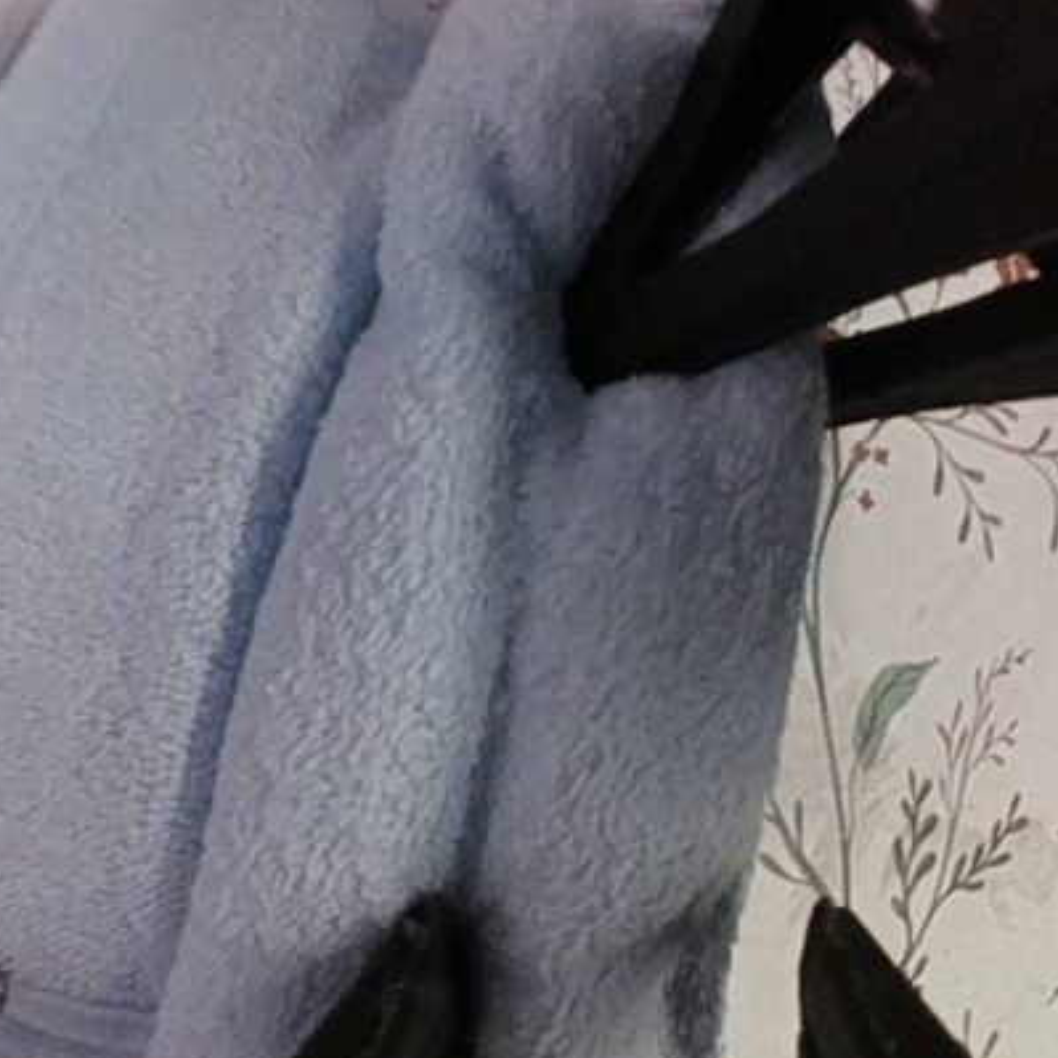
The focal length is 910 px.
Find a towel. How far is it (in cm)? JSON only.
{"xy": [515, 674], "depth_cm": 10.1}
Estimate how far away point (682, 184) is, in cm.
11.3
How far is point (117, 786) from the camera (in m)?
0.10
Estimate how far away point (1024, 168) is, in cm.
7.4
